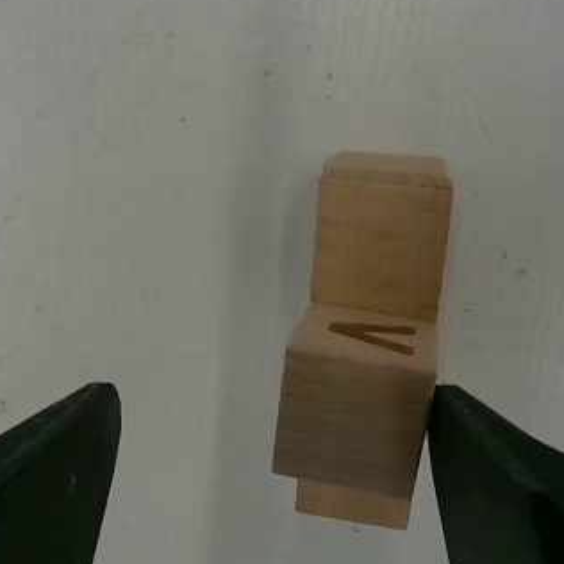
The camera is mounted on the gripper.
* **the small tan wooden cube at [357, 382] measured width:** 3.0cm
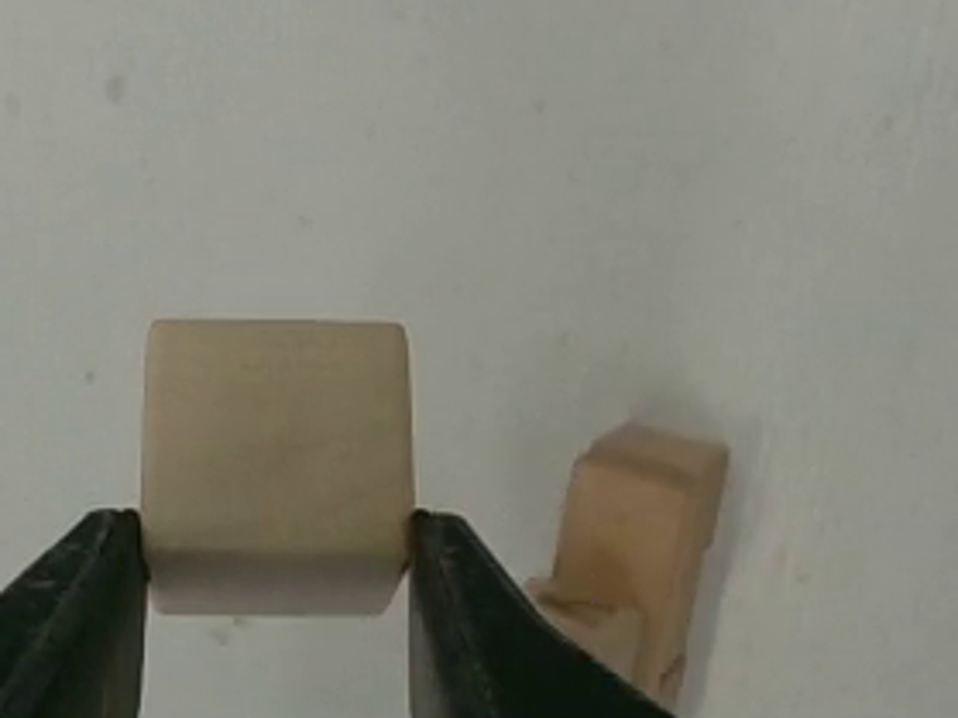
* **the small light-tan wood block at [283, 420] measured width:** 3.1cm
